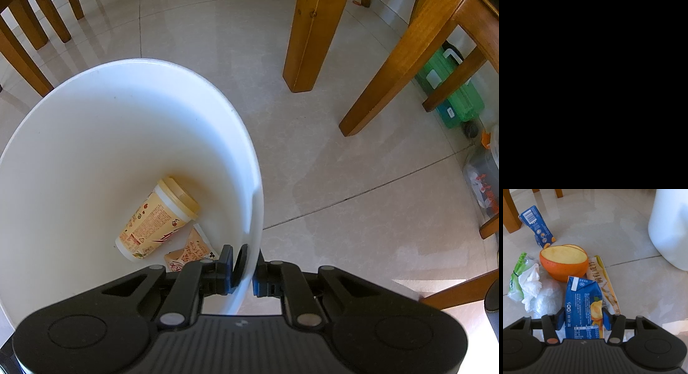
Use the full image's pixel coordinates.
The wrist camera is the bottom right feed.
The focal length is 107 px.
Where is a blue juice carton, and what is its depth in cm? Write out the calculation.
Pixel: (583, 303)
Edges: (565, 307), (601, 307)
Span in pixels = 601 - 565 = 36 px
Physical span ≈ 4.8 cm
Depth = focal length × physical span / span in pixels = 107 × 4.8 / 36 = 14.3 cm
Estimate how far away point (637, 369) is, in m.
0.035
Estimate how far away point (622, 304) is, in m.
0.179
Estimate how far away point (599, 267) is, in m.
0.203
